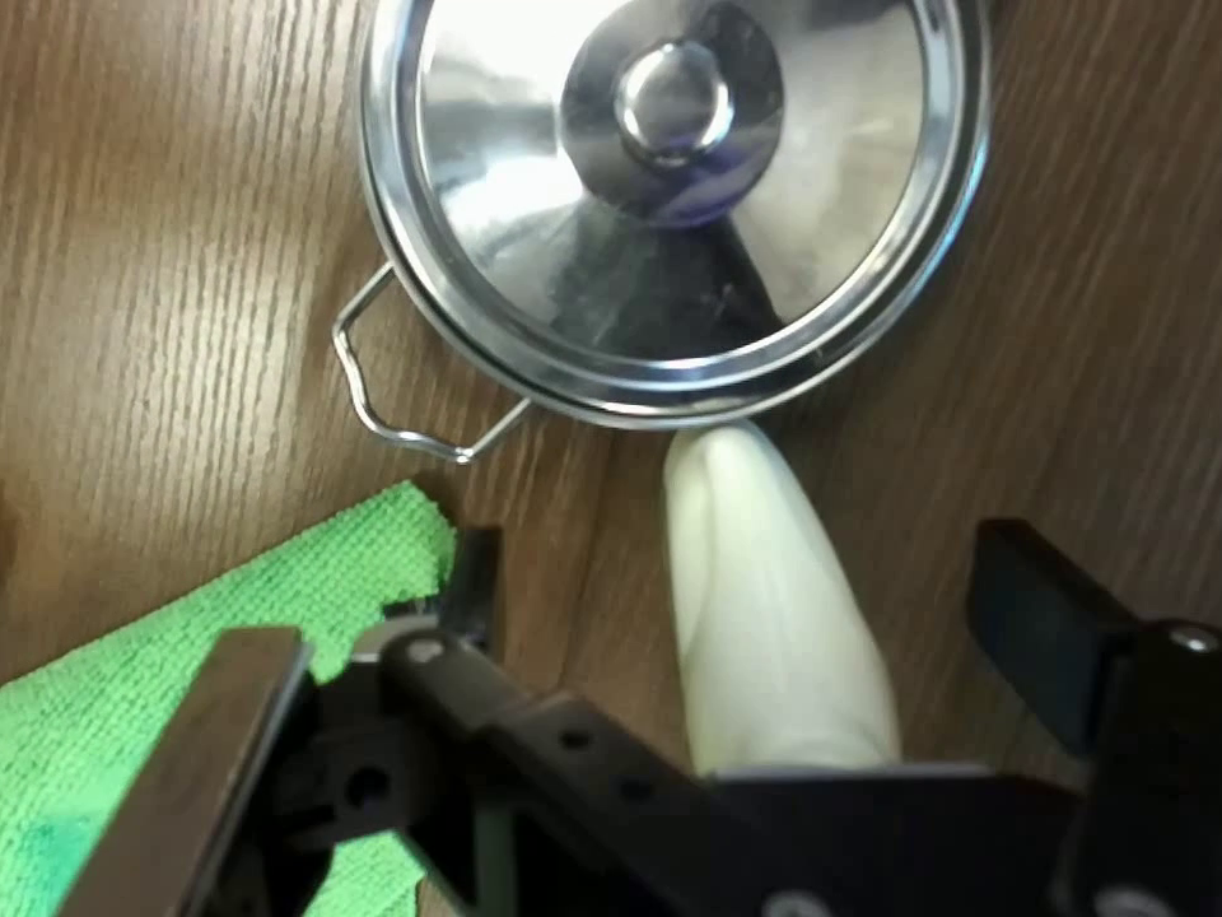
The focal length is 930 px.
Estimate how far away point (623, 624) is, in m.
0.208
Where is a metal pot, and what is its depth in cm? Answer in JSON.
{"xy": [670, 170], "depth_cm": 14.9}
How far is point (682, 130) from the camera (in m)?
0.147
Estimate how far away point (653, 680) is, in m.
0.210
